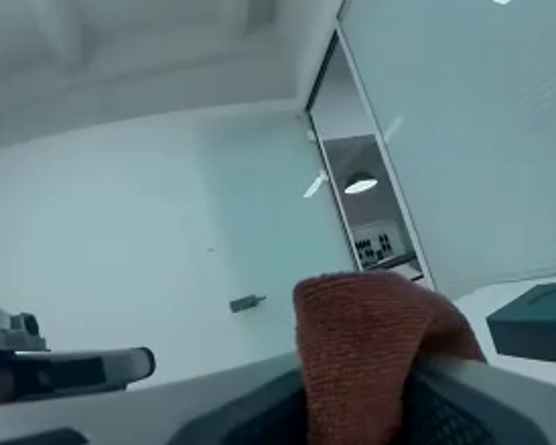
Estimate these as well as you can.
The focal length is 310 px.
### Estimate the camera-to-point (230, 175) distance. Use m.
2.27 metres

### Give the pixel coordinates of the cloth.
(358, 395)

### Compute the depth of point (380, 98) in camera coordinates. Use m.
1.33 metres

